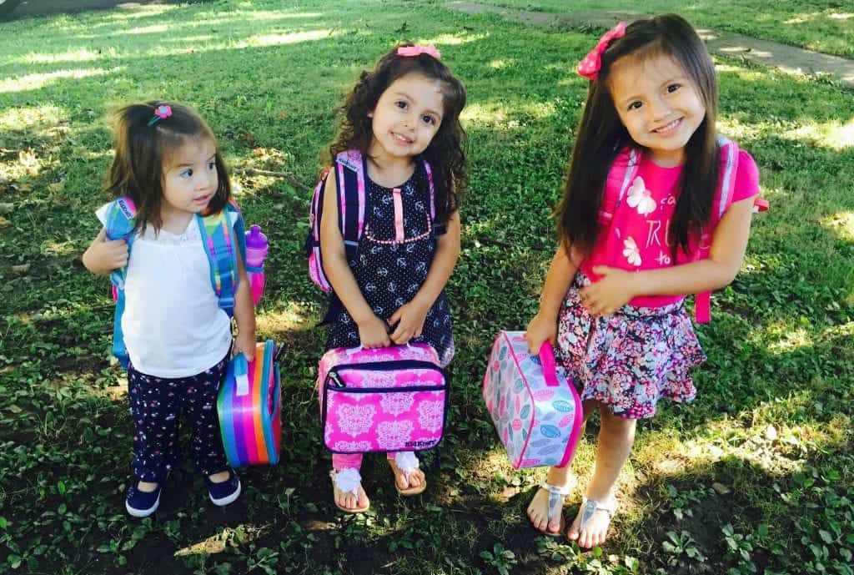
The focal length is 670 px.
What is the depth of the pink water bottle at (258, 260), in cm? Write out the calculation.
Opposite edges: (255, 224), (255, 306)
Physical size ≈ 28.7 cm
Apparent size = 306 − 224 = 82 px
Distance = focal length × physical size ÷ apparent size = 670 × 28.7 ÷ 82 = 234.5 cm
